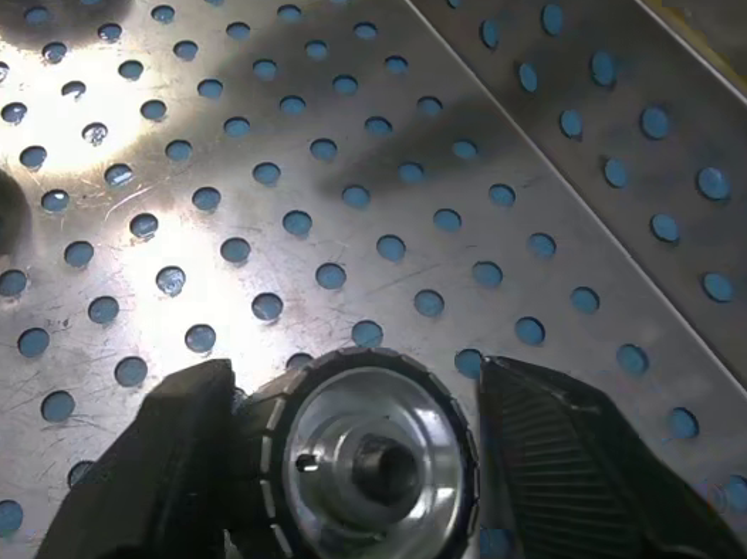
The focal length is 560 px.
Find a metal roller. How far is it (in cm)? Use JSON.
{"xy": [374, 476], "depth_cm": 7.9}
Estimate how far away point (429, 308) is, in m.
0.113
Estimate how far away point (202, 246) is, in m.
0.116
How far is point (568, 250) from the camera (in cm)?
11.8
